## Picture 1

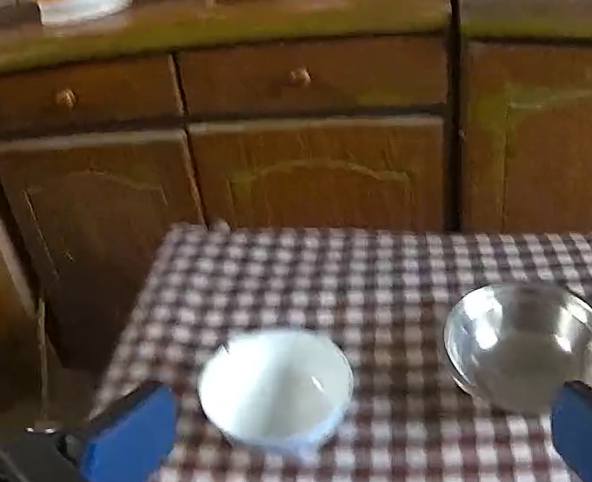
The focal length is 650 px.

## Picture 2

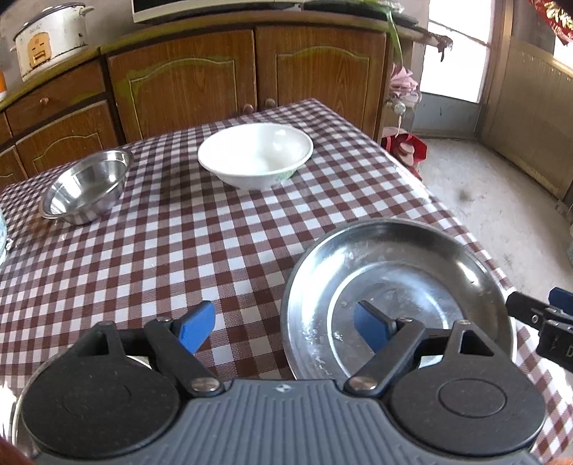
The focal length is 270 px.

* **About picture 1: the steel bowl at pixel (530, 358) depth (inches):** 23
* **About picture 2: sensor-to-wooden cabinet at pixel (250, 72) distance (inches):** 22
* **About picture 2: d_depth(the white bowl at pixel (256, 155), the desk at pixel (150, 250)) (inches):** 4
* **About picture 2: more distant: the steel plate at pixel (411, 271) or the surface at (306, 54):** surface at (306, 54)
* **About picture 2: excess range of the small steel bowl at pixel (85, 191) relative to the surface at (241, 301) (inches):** 4
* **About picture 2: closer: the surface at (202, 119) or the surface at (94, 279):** surface at (94, 279)
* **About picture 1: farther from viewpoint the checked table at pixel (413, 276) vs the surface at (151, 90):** surface at (151, 90)
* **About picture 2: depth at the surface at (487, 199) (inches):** 42
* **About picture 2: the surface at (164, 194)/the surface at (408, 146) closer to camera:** surface at (164, 194)
